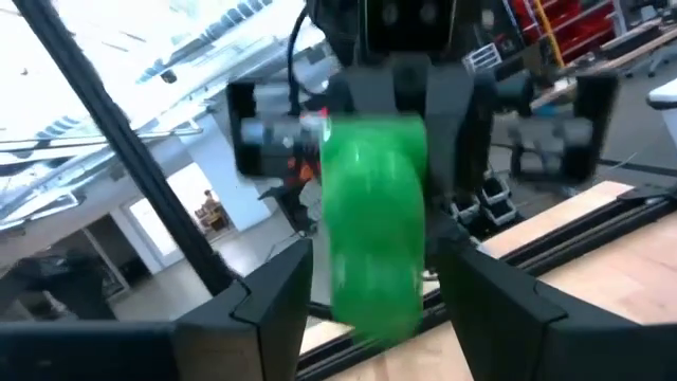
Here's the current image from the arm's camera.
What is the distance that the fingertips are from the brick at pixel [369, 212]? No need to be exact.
approximately 2cm
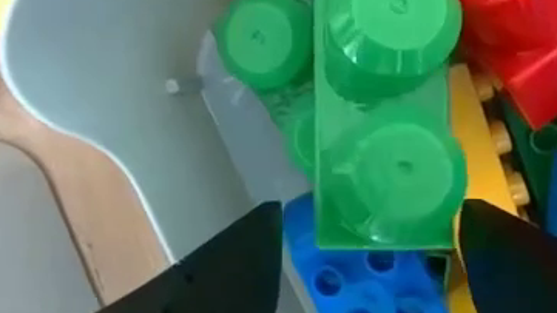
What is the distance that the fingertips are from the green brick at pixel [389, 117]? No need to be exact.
approximately 3cm
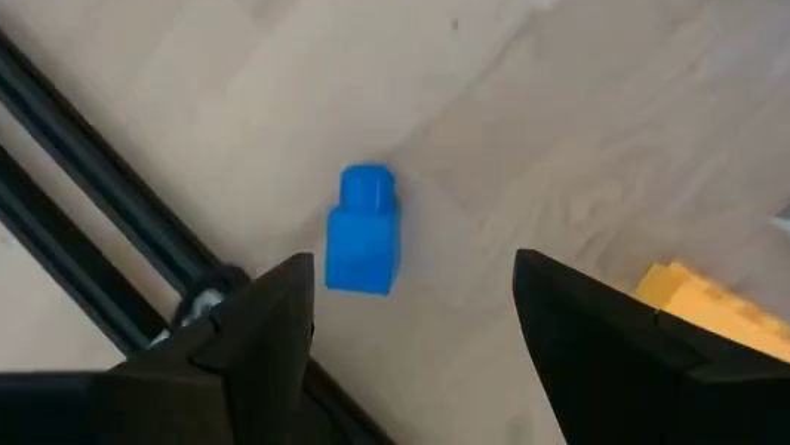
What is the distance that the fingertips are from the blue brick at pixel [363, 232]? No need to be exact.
approximately 12cm
